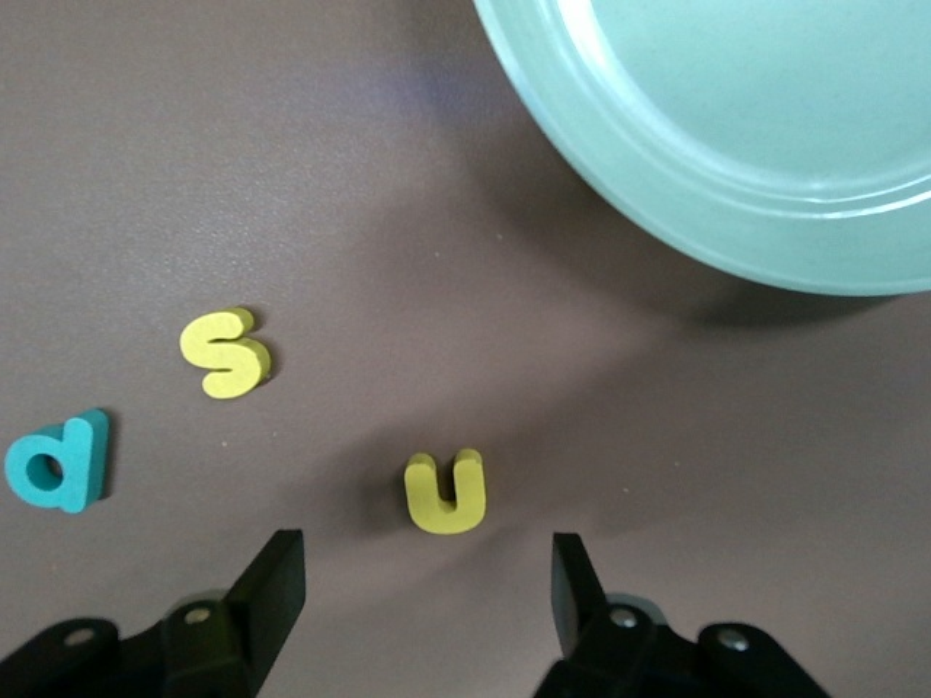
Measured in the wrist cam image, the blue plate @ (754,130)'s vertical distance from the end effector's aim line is 118 millimeters up.
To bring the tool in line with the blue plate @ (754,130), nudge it right.
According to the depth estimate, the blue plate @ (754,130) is 142 millimeters from the camera.
